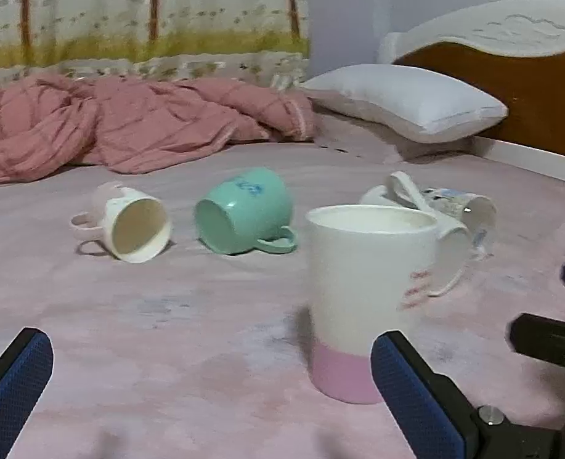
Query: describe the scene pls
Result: Several mugs are scattered on a bed with a pink sheet, a rumpled blanket and a pillow behind them, and dark gripper fingers show at the frame edges.
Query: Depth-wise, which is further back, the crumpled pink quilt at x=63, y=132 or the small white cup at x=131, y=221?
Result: The crumpled pink quilt
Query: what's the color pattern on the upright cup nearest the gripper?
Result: It's off-white with a pink band around the bottom.
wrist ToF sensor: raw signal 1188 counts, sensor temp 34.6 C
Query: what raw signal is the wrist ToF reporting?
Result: The wrist ToF raw signal is 1188 counts.
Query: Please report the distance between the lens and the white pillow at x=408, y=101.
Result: ~0.920 metres
